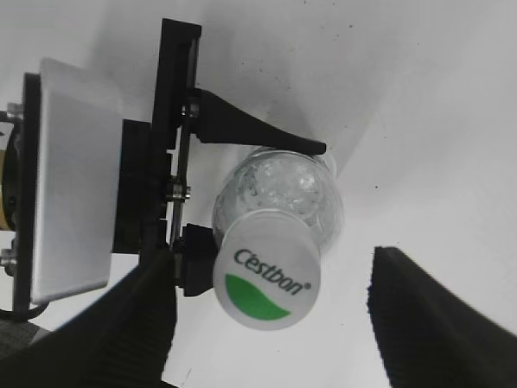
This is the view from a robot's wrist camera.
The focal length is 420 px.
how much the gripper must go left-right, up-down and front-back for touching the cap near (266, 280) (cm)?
0.2 to the left, 0.1 up, 0.2 back

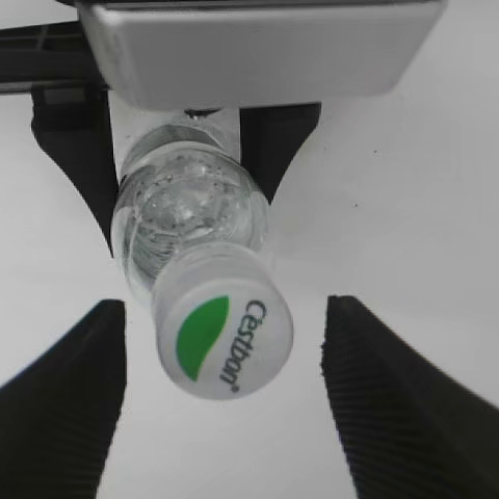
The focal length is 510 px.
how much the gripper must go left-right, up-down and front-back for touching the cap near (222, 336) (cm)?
0.2 to the left, 0.6 up, 0.8 back

